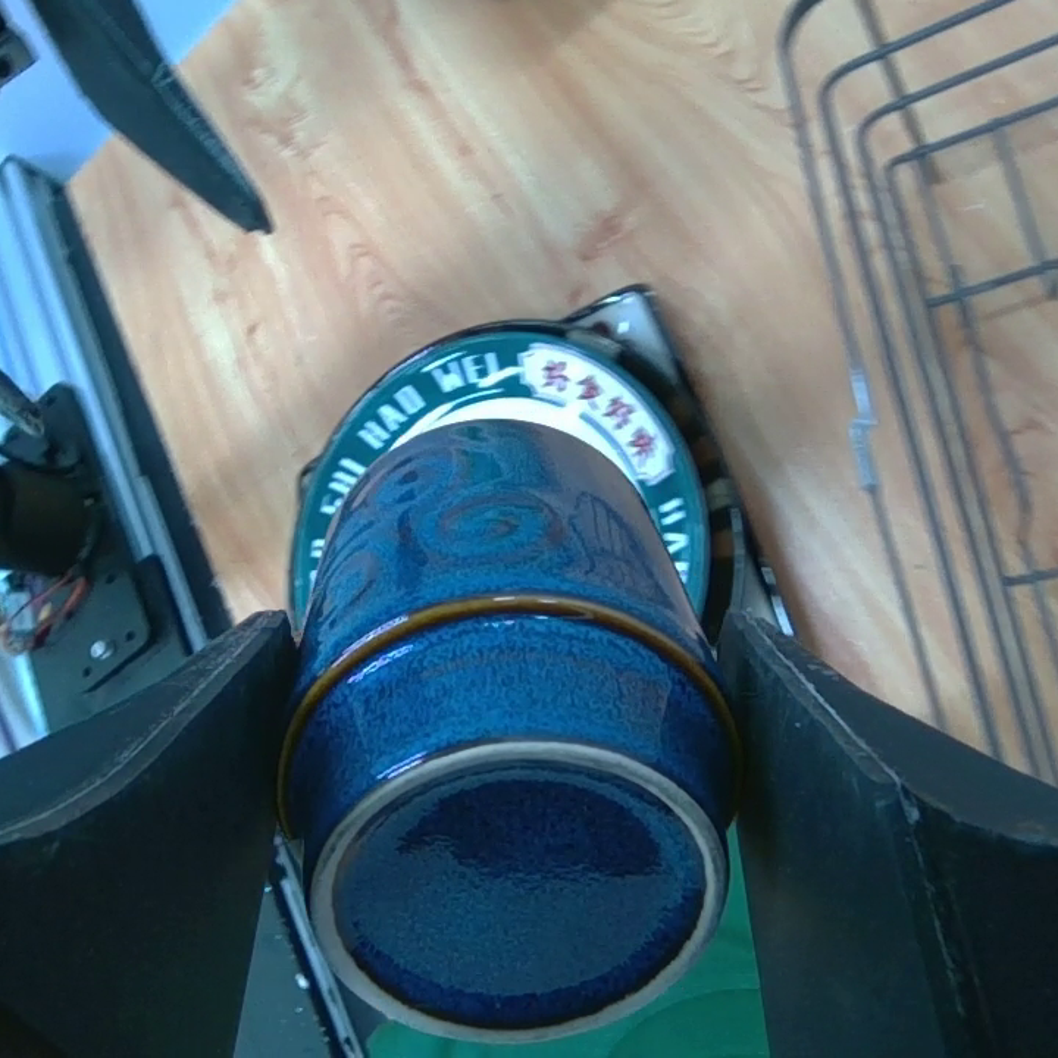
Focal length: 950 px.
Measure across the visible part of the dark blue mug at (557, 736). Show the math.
Physical span ≈ 5.5 cm
Opposite edges: (295, 710), (738, 755)
Span in the image = √((738 - 295)² + (755 - 710)²) = 445 px
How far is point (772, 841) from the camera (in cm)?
11.2
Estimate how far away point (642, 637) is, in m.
0.114
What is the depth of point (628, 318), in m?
0.424
